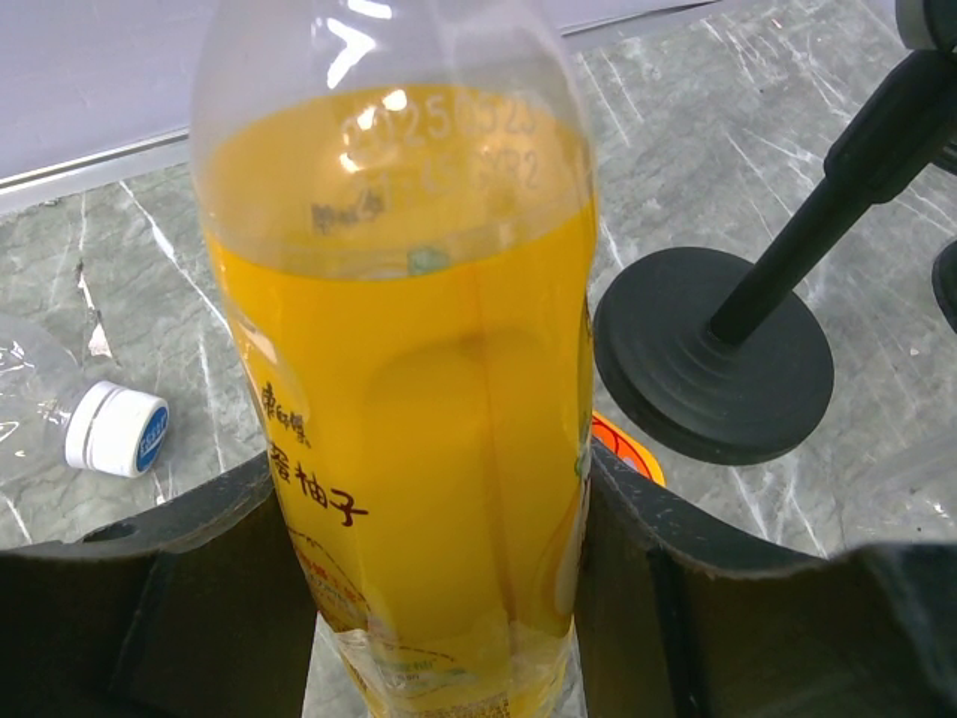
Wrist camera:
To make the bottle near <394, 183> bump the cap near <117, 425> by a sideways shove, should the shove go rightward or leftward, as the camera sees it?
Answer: leftward
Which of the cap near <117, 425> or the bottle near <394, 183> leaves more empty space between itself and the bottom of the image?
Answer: the bottle
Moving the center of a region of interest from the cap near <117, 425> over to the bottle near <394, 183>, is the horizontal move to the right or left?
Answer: right
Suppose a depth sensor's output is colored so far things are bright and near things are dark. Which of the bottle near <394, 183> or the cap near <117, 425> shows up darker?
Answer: the bottle
